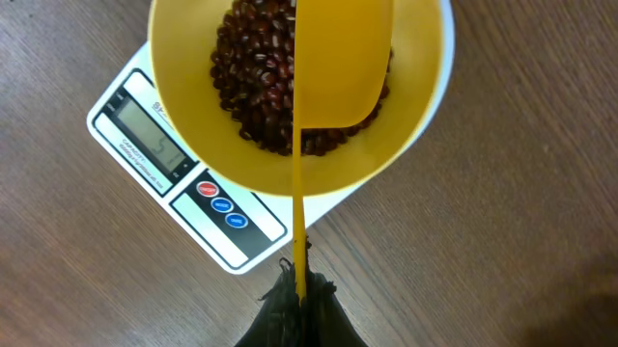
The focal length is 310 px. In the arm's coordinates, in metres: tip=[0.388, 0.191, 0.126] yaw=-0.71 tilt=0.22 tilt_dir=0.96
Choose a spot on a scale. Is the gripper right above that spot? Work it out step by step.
Scale: pixel (235, 220)
Going straight down, the gripper lands at: (311, 191)
Error right in the picture ≈ -0.051 m
Error up in the picture ≈ -0.023 m
Picture right, in the arm's axes = (cos(yaw), sin(yaw)) = (cos(-0.71), sin(-0.71)) = (0.758, -0.652)
Picture up, in the arm's axes = (-sin(yaw), cos(yaw)) = (0.652, 0.758)
Move = error right × picture right + error up × picture up = -0.051 × (0.758, -0.652) + (-0.023) × (0.652, 0.758) = (-0.054, 0.016) m
Goal = tip + move = (0.388, 0.191) + (-0.054, 0.016) = (0.334, 0.207) m
Length of the move = √((-0.054)² + 0.016²) = 0.056 m
Lined up (within 0.02 m)? 0.056 ≥ 0.02, so no
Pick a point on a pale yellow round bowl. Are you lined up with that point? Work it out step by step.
Pale yellow round bowl: pixel (185, 19)
Going straight down, the gripper lands at: (311, 191)
Error right in the picture ≈ -0.058 m
Error up in the picture ≈ 0.093 m
Picture right, in the arm's axes = (cos(yaw), sin(yaw)) = (cos(-0.71), sin(-0.71)) = (0.758, -0.652)
Picture up, in the arm's axes = (-sin(yaw), cos(yaw)) = (0.652, 0.758)
Move = error right × picture right + error up × picture up = -0.058 × (0.758, -0.652) + 0.093 × (0.652, 0.758) = (0.017, 0.108) m
Goal = tip + move = (0.388, 0.191) + (0.017, 0.108) = (0.405, 0.299) m
Length of the move = √(0.017² + 0.108²) = 0.109 m
Lined up (within 0.02 m)? 0.109 ≥ 0.02, so no
